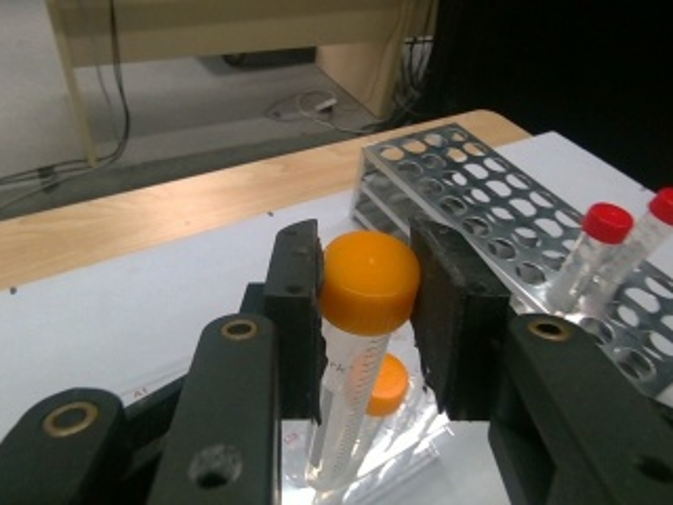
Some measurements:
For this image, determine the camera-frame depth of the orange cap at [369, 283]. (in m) around 0.097 m
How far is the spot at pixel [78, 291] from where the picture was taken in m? around 0.309 m
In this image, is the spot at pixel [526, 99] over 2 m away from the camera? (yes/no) no
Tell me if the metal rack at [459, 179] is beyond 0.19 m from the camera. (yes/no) yes
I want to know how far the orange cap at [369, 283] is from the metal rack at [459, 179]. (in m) around 0.269 m
